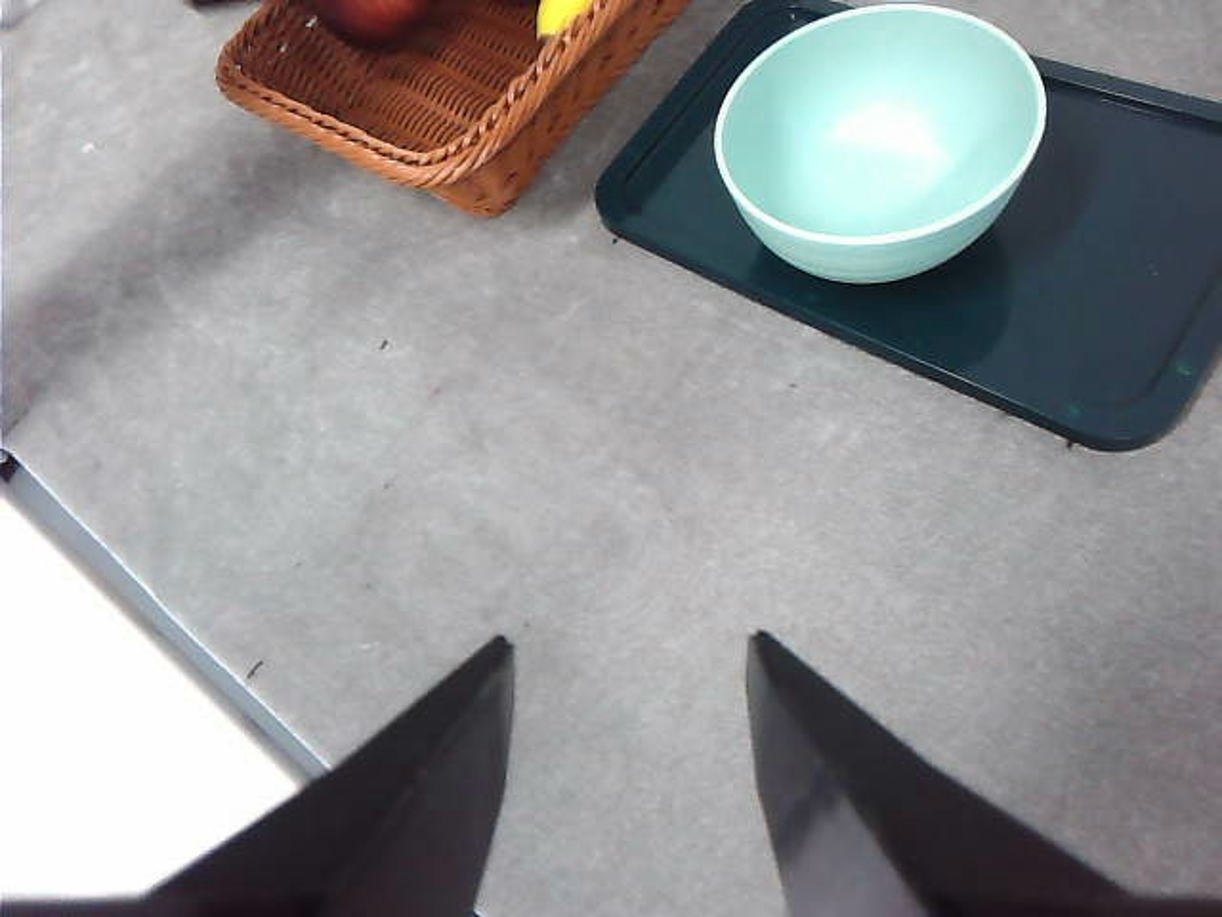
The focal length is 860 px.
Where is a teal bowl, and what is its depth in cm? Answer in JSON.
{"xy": [881, 134], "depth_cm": 38.3}
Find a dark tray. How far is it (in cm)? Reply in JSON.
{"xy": [1075, 319], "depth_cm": 33.0}
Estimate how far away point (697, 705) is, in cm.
30.6
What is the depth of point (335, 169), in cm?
48.3
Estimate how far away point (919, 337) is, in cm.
34.4
